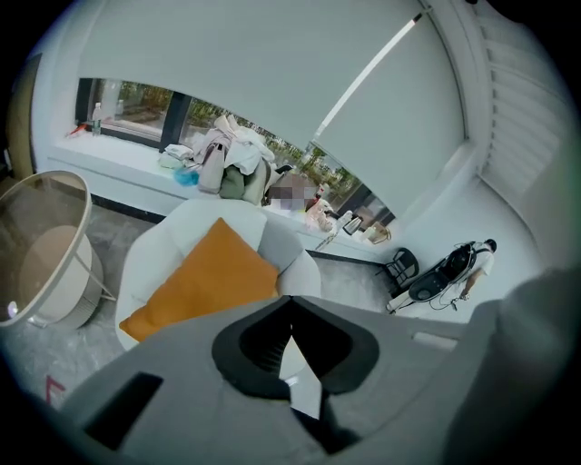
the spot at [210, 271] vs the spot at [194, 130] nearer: The spot at [210, 271].
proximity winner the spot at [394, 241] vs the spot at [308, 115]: The spot at [308, 115].
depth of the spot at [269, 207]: 89.5 centimetres.
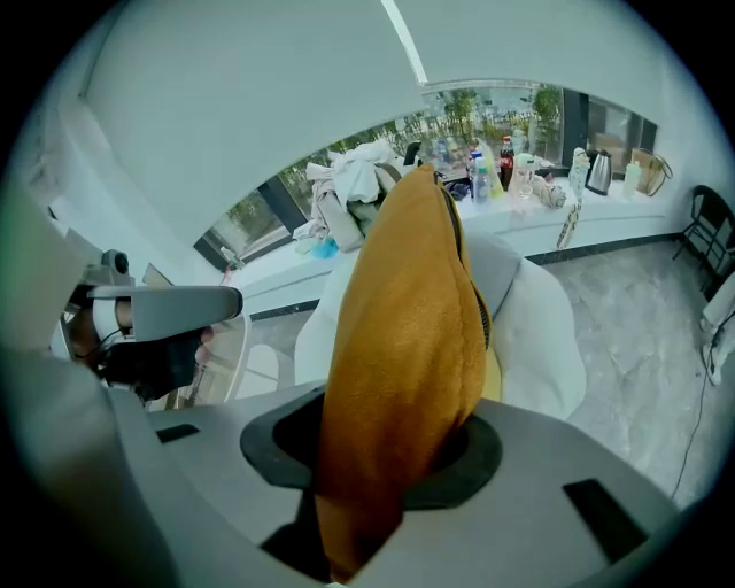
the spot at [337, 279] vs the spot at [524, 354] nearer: The spot at [524, 354].
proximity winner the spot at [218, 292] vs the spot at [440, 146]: The spot at [218, 292].
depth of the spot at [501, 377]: 39.2 centimetres.
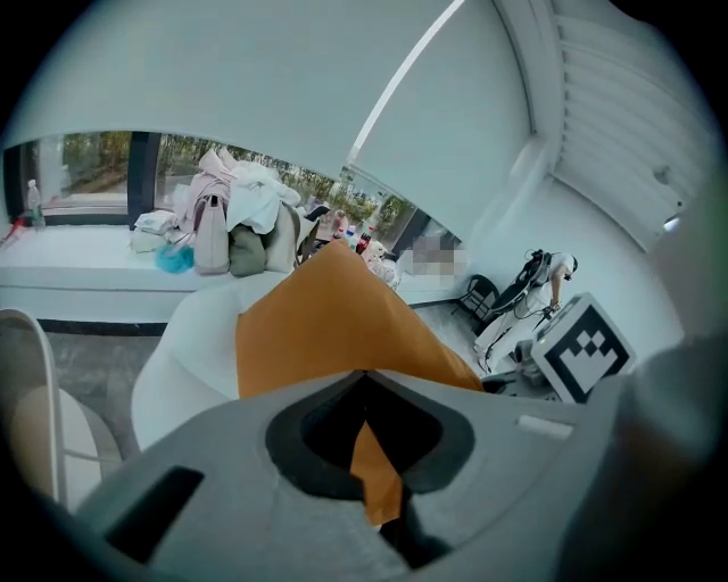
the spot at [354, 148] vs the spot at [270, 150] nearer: The spot at [270, 150].
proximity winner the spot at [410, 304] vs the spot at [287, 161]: The spot at [287, 161].
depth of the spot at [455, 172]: 102.8 centimetres.
